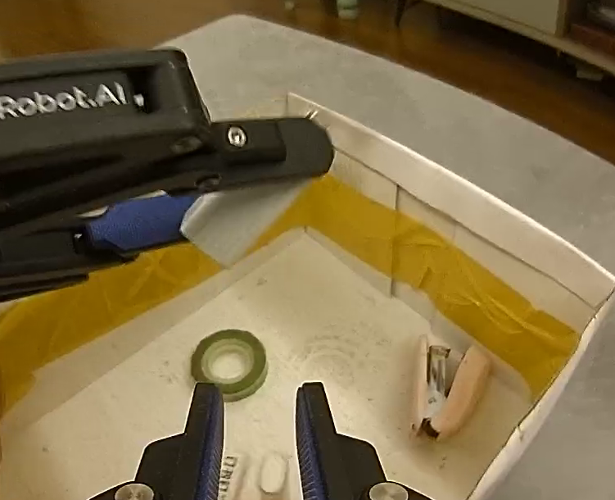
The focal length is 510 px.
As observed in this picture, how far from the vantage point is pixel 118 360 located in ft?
1.039

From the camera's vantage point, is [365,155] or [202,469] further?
[365,155]

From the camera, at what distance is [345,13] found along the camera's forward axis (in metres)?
1.810

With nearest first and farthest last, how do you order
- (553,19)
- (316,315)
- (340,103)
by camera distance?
1. (316,315)
2. (340,103)
3. (553,19)

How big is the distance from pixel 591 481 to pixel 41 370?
34.1cm

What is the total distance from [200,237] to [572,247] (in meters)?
0.157

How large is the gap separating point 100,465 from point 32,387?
0.066 m

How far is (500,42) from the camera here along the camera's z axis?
163.4cm

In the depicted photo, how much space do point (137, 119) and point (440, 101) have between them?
48.7cm

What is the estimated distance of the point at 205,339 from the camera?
0.317 metres

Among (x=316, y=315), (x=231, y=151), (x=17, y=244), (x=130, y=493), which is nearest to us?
(x=130, y=493)

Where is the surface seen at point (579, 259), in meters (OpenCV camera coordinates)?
(0.120, 0.003, 0.199)

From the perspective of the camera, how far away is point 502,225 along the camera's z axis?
225mm

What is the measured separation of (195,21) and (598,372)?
2104 millimetres

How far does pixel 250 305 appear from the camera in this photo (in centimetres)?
34.6

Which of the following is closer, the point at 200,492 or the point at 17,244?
the point at 200,492

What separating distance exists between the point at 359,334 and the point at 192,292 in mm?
115

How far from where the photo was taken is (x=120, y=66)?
79mm

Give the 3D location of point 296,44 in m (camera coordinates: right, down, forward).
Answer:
(-0.011, -0.275, 0.640)

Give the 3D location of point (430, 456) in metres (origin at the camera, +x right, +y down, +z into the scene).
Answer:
(0.071, 0.114, 0.262)

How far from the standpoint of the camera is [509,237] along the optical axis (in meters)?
0.225

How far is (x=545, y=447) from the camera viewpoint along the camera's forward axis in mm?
259

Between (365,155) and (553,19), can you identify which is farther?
(553,19)
